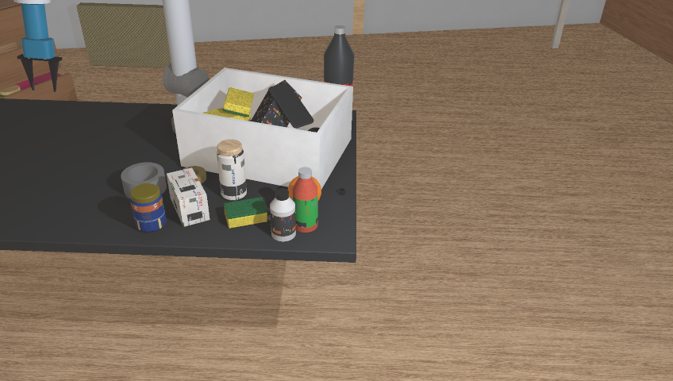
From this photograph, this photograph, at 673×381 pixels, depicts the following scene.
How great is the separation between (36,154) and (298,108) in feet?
2.462

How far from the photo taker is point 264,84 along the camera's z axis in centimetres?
169.1

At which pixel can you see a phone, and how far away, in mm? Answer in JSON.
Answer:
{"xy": [290, 105], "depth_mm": 1542}

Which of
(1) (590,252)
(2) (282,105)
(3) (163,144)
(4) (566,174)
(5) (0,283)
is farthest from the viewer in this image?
(4) (566,174)

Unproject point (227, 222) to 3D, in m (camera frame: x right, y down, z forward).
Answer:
(-0.259, 0.076, 1.360)

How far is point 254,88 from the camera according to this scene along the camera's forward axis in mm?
1709

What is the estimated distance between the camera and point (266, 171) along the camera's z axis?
149.2 cm

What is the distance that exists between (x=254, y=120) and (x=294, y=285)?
76.1cm

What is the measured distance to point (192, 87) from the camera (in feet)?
5.328

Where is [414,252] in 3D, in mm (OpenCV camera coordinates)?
(306, 241, 2242)

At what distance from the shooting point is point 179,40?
5.128ft

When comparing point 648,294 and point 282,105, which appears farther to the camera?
point 648,294

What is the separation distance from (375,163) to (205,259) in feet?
3.270

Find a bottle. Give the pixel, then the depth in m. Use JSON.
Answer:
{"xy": [282, 216], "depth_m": 1.275}

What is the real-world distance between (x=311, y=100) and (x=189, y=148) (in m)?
0.382

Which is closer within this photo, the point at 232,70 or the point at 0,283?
the point at 232,70

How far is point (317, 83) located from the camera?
5.373 ft

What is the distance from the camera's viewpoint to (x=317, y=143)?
139.8 cm

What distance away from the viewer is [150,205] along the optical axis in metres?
1.289

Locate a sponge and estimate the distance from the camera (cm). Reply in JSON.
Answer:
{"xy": [238, 101], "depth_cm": 155.3}
